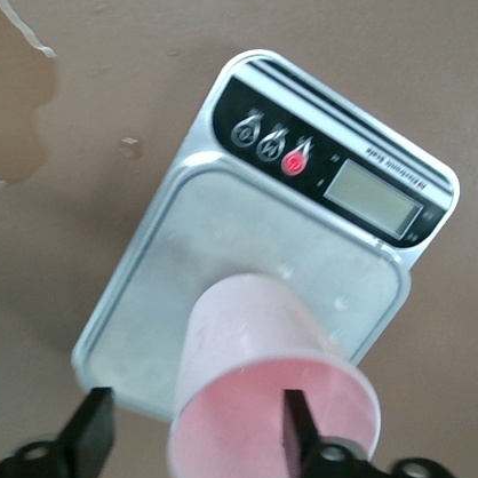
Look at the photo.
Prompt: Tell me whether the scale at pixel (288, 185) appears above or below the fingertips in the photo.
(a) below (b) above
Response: b

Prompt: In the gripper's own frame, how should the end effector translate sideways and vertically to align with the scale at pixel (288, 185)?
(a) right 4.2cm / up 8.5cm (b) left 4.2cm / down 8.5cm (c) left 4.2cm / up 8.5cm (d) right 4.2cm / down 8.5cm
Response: a

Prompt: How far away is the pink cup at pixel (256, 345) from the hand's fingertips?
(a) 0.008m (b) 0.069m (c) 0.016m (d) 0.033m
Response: d

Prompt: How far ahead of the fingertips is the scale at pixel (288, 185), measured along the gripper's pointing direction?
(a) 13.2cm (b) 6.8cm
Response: b

